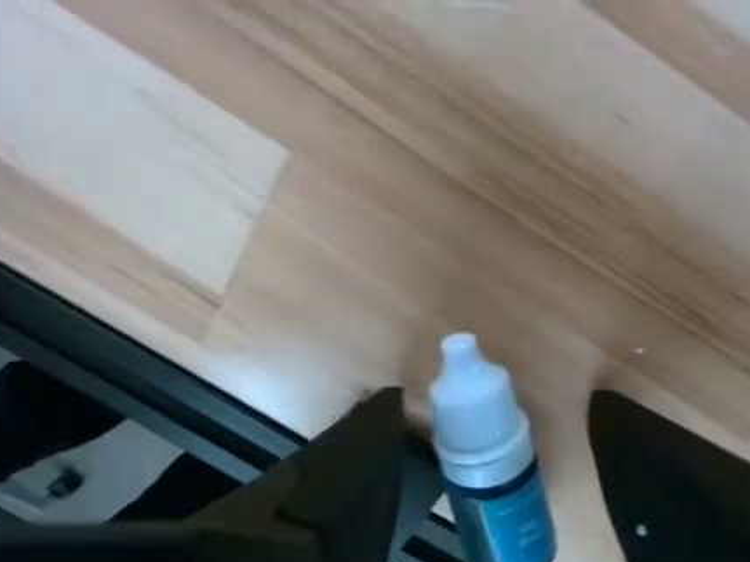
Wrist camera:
The gap from the gripper tips to the bottle @ (489, 479) is around 0.019 m.
